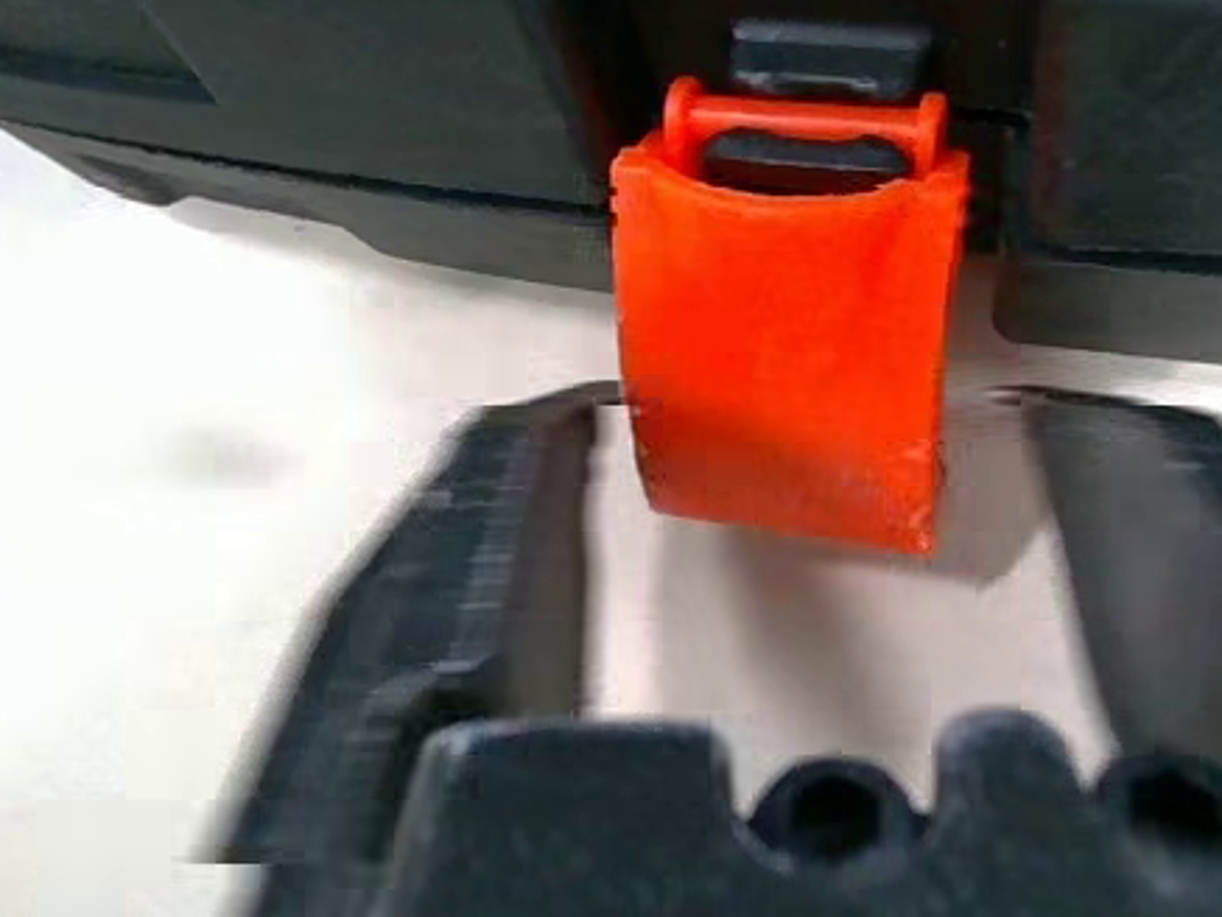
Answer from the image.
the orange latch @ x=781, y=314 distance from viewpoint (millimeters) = 86
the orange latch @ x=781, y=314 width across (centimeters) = 2.6
